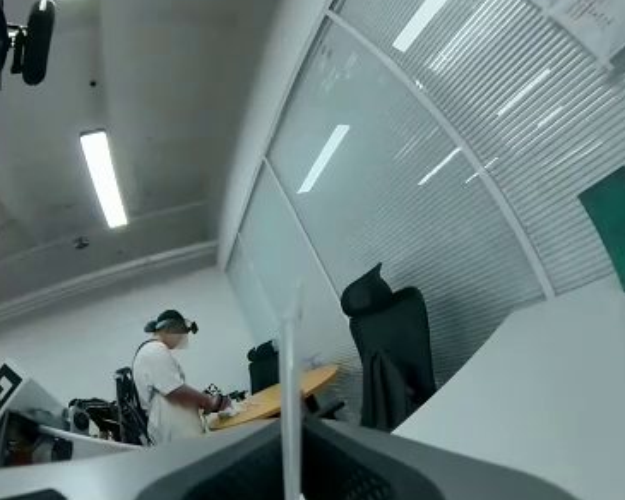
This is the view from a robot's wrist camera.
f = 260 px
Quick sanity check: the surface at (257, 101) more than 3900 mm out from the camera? Nope.
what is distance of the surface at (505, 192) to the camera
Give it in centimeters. 77.9 cm.
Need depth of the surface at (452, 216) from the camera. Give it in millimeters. 975 mm.
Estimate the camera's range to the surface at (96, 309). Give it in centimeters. 304.2 cm.
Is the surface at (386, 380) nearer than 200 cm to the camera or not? Yep.
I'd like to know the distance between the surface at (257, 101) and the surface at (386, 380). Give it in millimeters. 2095 mm.
